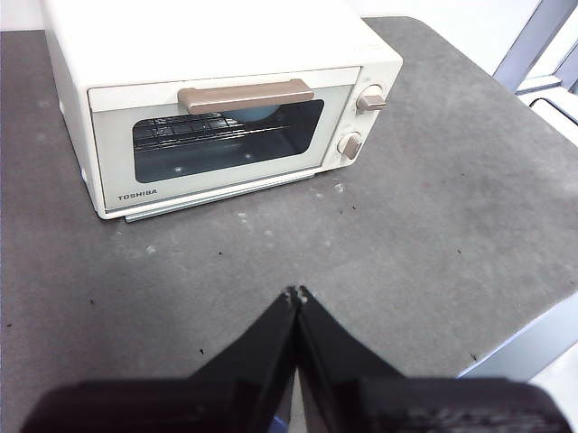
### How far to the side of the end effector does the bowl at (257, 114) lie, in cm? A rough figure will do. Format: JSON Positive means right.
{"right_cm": -4}

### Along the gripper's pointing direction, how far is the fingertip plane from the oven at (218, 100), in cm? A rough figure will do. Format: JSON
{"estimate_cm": 28}

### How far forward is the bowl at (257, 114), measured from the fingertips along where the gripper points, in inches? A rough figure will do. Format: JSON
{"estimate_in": 15}

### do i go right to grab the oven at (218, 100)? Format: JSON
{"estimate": false}

